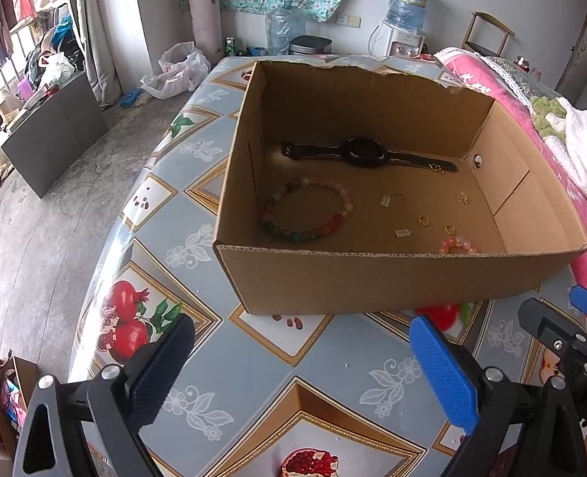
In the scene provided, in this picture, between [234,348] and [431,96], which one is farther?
[431,96]

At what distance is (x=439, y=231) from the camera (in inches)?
9.57

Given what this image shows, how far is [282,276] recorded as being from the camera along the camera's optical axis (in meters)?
0.13

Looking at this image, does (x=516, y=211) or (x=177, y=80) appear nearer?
(x=516, y=211)

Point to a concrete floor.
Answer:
[39,213]

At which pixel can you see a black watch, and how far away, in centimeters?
[363, 153], 27.7 centimeters

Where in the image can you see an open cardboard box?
(385,282)

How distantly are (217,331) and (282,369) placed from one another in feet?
0.19

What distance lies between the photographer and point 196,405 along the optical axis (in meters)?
0.16

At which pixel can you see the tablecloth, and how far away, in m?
(255, 386), 0.171 m

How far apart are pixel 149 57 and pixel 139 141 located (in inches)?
22.58

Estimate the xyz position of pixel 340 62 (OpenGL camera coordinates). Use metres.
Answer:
(0.098, 0.376, -0.472)

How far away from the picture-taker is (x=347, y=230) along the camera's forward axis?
0.24m

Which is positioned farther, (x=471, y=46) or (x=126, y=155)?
(x=471, y=46)

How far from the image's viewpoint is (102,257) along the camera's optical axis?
23.1 cm

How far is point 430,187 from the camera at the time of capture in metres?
0.28

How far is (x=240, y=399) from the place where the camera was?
0.17 m

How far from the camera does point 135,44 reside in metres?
0.97

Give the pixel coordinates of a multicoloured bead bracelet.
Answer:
(306, 215)

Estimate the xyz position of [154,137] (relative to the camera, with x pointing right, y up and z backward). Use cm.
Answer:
(-61.8, 45.1, -100.7)

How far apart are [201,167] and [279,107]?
0.11 metres

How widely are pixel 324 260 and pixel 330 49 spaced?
1641 millimetres

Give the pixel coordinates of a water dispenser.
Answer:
(407, 17)
